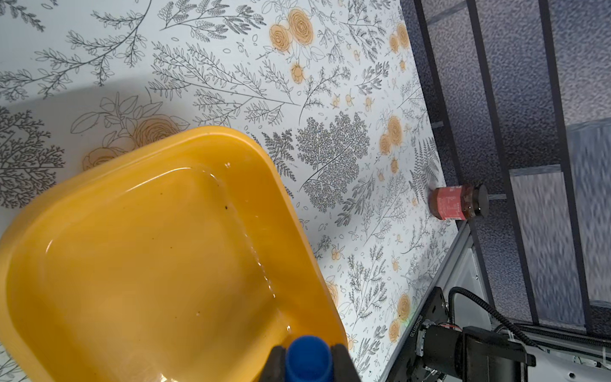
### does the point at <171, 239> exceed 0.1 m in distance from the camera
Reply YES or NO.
YES

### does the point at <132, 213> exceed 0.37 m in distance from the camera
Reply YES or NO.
NO

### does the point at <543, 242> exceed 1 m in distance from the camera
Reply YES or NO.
NO

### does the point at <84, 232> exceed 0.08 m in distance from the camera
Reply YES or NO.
YES

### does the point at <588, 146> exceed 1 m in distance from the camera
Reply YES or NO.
NO

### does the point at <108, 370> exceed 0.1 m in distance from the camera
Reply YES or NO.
YES

